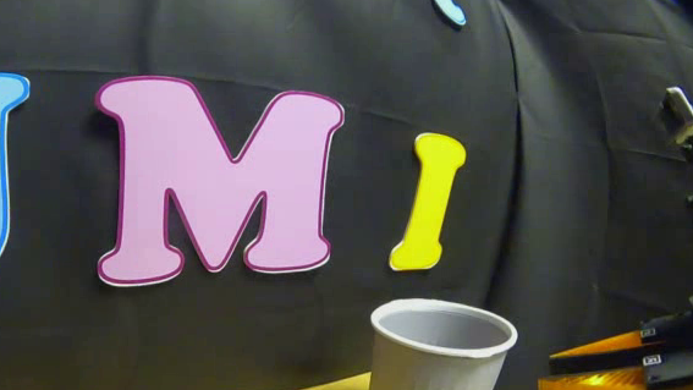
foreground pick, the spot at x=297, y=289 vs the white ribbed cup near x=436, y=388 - The white ribbed cup near x=436, y=388.
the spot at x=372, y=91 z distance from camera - 52 centimeters.
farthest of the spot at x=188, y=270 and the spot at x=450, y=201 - The spot at x=450, y=201.
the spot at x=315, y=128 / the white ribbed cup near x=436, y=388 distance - 36 centimeters.
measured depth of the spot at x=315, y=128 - 47 centimeters.
